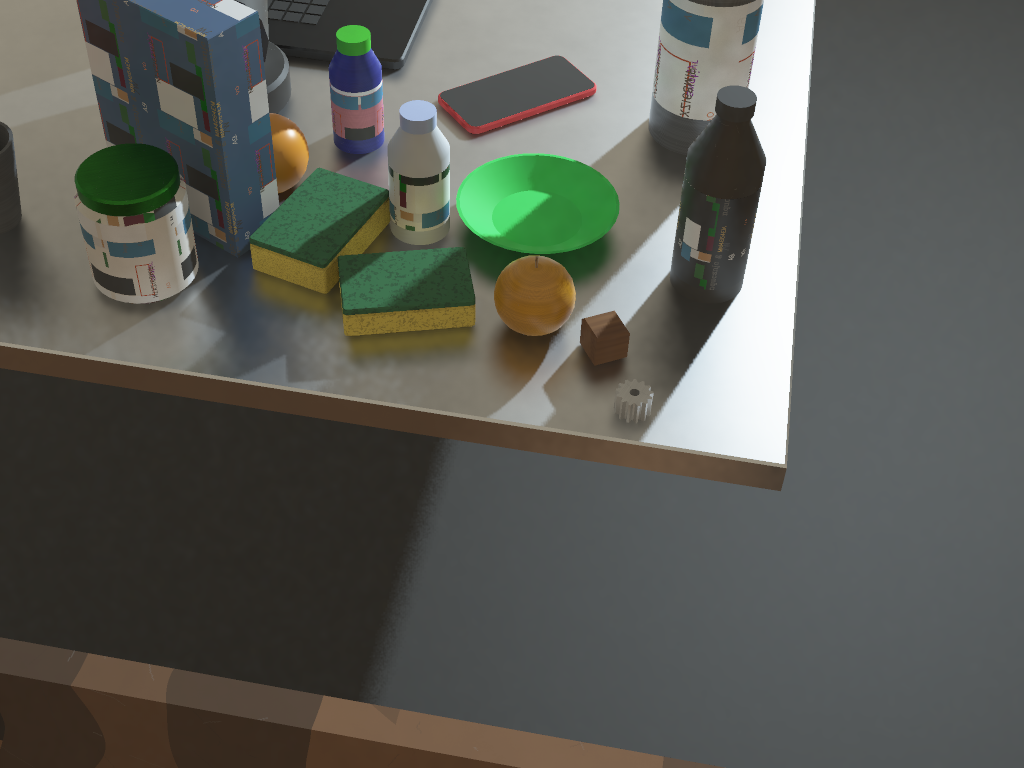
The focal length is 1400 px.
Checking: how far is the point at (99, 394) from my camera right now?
2.27 m
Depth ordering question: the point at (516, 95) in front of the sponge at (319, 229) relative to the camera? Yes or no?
no
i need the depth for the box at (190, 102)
1.10 m
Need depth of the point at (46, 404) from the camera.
2.25 m
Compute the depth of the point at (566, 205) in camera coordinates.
1.24 m
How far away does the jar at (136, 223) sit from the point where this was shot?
1.08 m
